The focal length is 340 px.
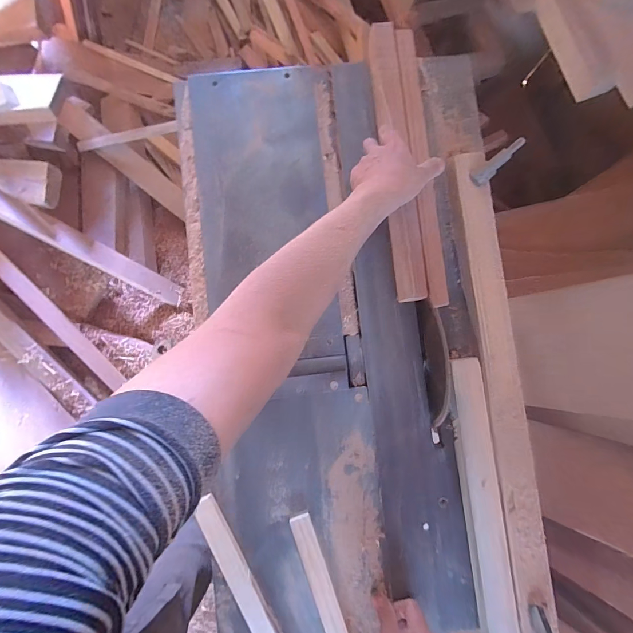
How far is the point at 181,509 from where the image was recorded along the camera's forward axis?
0.165 m

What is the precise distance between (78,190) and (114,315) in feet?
1.377

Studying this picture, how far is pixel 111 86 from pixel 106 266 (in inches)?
27.54

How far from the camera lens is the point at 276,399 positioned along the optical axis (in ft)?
1.711

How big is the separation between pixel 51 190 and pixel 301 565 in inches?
39.00

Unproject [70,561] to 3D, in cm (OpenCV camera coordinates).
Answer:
(-8.6, 8.6, 11.8)

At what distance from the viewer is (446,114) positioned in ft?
1.883

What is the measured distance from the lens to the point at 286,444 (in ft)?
1.703

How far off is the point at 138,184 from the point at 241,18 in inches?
30.80

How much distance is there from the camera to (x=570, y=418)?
2.156ft

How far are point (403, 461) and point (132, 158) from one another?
1180 millimetres

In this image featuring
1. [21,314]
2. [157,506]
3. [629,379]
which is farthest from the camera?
[21,314]

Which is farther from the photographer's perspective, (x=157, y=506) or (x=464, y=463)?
(x=464, y=463)

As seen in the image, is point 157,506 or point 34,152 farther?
point 34,152

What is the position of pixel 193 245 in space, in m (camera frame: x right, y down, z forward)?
(-0.199, -0.116, 0.547)

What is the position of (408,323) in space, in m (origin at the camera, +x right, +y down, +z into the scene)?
(0.149, 0.012, 0.544)

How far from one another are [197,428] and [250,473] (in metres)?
0.382

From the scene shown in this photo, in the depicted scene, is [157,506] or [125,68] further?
[125,68]

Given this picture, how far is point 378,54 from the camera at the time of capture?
538mm

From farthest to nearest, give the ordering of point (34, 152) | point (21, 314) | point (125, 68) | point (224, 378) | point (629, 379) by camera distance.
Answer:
point (125, 68), point (34, 152), point (21, 314), point (629, 379), point (224, 378)

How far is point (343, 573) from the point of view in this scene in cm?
51.0

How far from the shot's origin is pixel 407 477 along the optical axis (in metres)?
0.522

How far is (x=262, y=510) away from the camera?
20.08 inches
